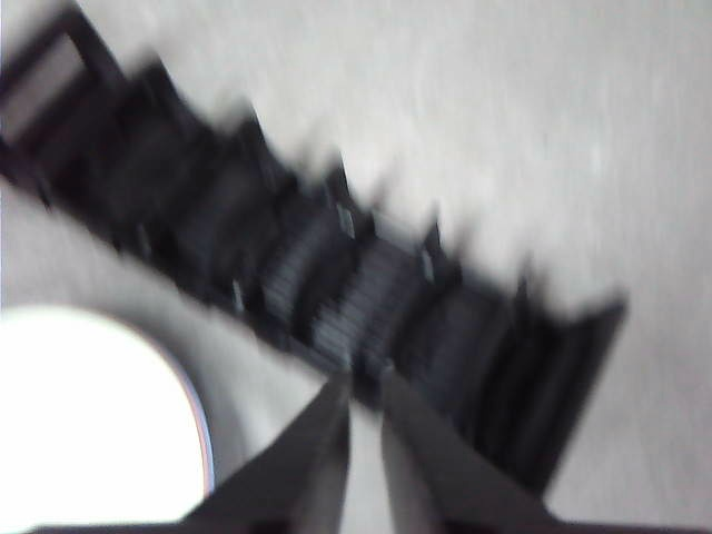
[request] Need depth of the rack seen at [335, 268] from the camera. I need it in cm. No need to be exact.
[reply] 34 cm.
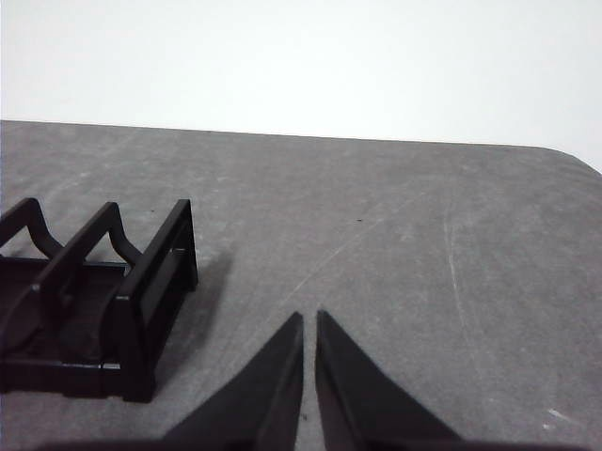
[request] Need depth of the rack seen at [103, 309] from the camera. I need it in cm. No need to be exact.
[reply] 28 cm.
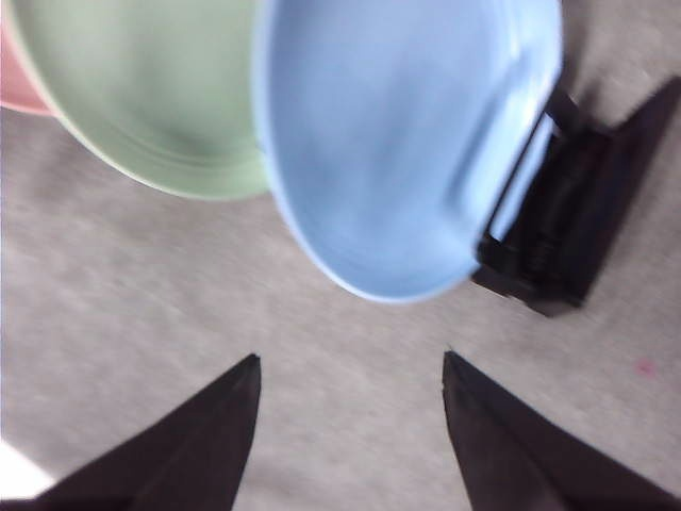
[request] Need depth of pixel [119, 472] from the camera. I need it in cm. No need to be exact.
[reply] 7 cm.
